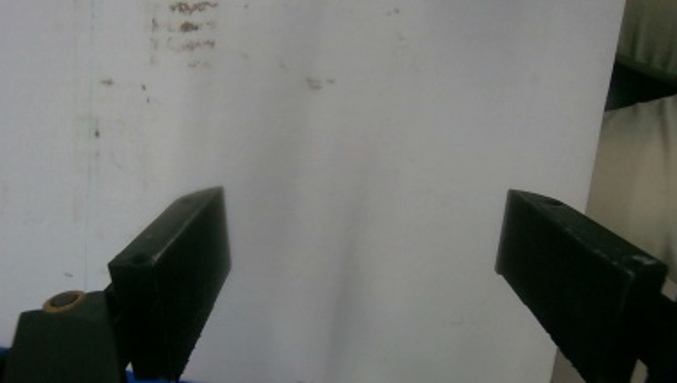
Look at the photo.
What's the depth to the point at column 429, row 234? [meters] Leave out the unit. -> 0.225
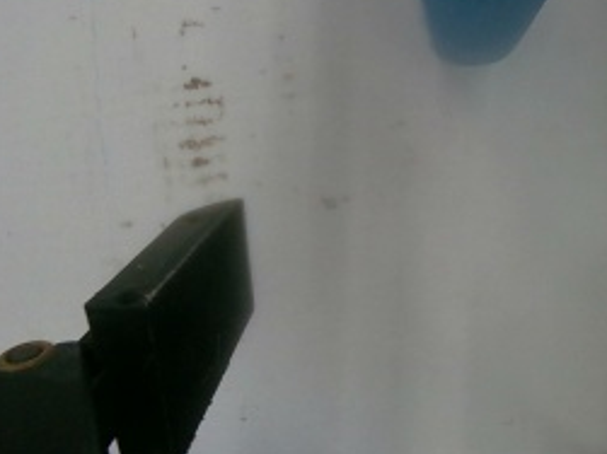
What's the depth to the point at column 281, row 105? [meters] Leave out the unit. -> 0.303
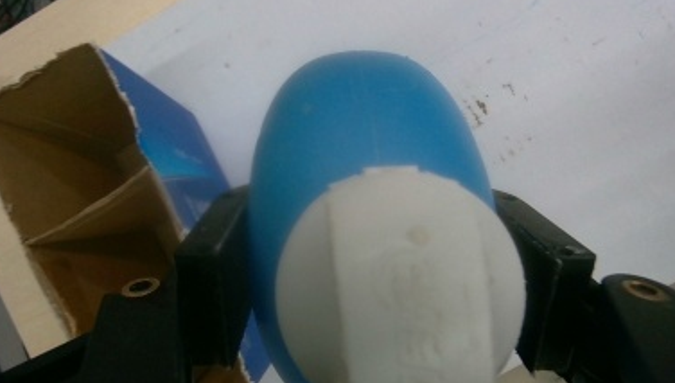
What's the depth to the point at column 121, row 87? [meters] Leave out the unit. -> 0.256
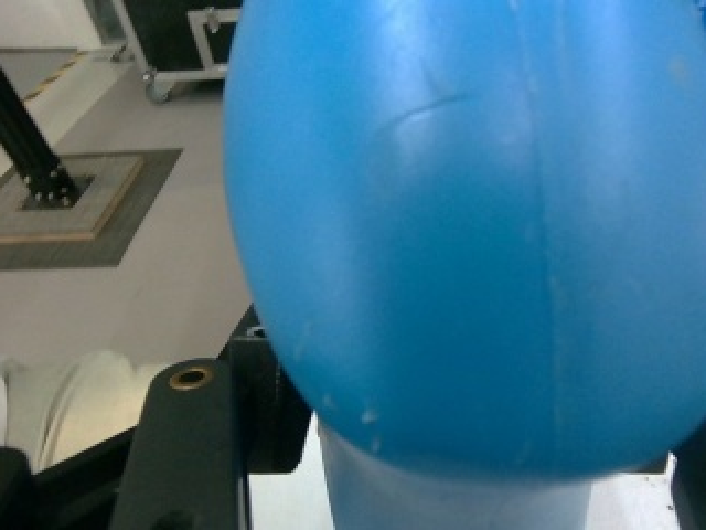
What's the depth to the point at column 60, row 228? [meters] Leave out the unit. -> 1.498
